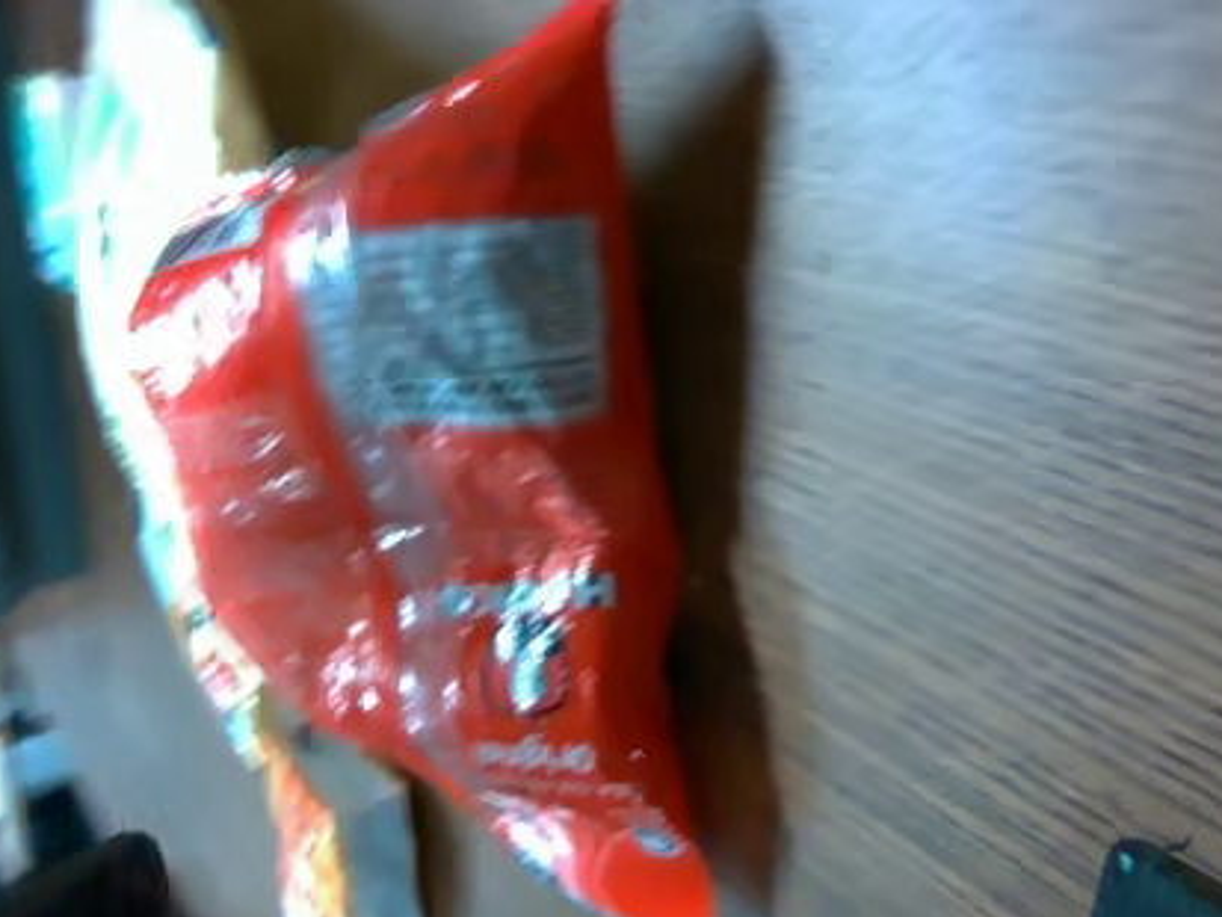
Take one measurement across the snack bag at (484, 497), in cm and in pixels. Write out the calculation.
True span ~ 8.5 cm
Endpoints: (190, 534), (657, 477)
Apparent span = sqrt((657 - 190)**2 + (534 - 477)**2) = 470 px
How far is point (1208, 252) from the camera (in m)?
0.10
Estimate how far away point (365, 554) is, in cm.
16.6
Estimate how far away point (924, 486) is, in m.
0.14
